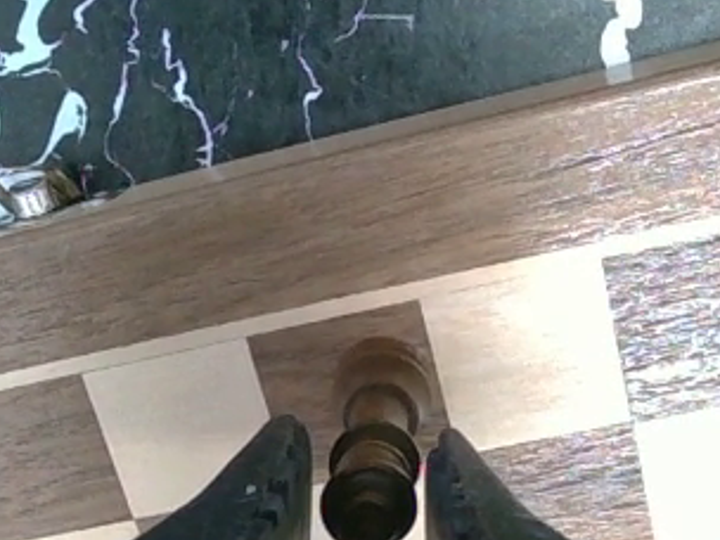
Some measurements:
The camera's distance to the spot at pixel <688, 148> comes out to 16.2 centimetres.
The estimated distance from the spot at pixel <607, 31> to the spot at pixel <183, 306> is 8.8 centimetres.
The distance between the lens and the spot at pixel <84, 117> is 19.3 centimetres.
The camera's distance to the spot at pixel <553, 8> comes out to 18.1 centimetres.
The spot at pixel <166, 503> appears at a camera distance of 18.7 centimetres.
The camera is separated from the spot at pixel <245, 226> by 17.1 centimetres.
The camera sees the spot at pixel <607, 31> at a depth of 18.1 centimetres.
From the viewpoint of this photo, the spot at pixel <183, 306> is 17.6 centimetres away.
